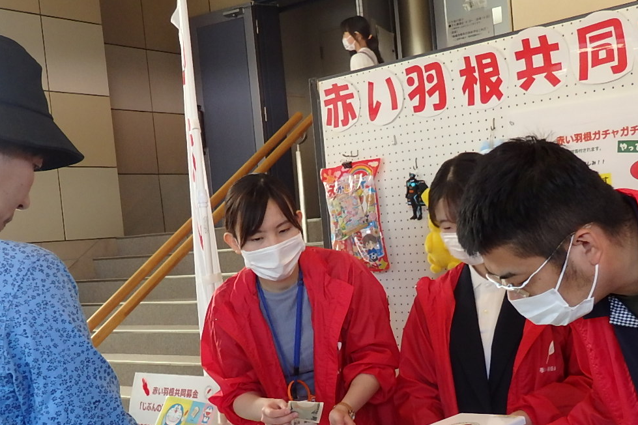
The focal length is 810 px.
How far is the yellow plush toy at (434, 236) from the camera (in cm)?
252.7
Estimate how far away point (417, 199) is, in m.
2.871
